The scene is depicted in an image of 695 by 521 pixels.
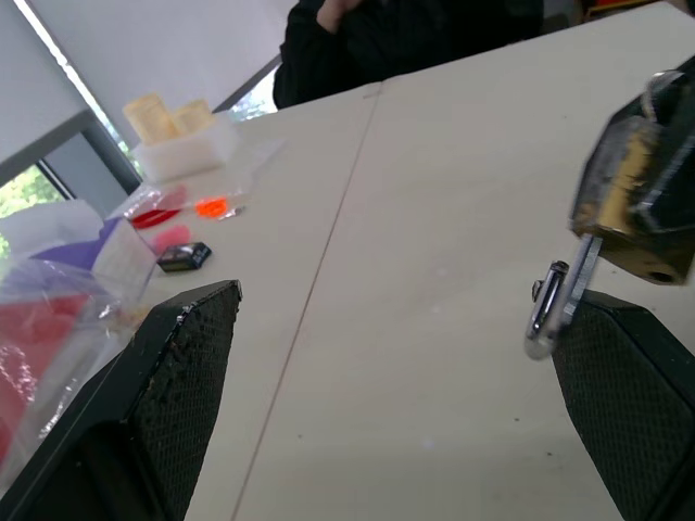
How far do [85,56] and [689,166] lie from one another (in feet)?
3.317

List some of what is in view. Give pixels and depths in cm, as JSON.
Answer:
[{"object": "padlock", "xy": [637, 205], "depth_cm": 7.2}, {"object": "key", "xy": [556, 305], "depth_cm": 8.0}]

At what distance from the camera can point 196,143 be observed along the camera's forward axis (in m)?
0.566

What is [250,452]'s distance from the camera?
0.229 metres

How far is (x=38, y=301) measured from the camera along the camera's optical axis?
29.5cm

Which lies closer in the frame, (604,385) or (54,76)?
(604,385)

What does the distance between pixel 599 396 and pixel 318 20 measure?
2.919 feet

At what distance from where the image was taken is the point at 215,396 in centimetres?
8.2

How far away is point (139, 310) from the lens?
0.327 metres

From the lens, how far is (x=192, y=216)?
1.580 feet

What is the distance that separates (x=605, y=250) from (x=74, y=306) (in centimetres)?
31.5

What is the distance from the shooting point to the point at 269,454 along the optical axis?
225 mm

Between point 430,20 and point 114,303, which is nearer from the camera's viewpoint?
point 114,303

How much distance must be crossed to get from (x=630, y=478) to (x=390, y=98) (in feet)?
1.889

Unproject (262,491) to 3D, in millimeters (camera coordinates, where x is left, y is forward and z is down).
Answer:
(42, 211, 113)

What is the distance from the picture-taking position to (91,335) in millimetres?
271

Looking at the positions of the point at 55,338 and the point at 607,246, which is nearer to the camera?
the point at 607,246

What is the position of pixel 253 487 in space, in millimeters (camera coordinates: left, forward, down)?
(47, 213, 113)
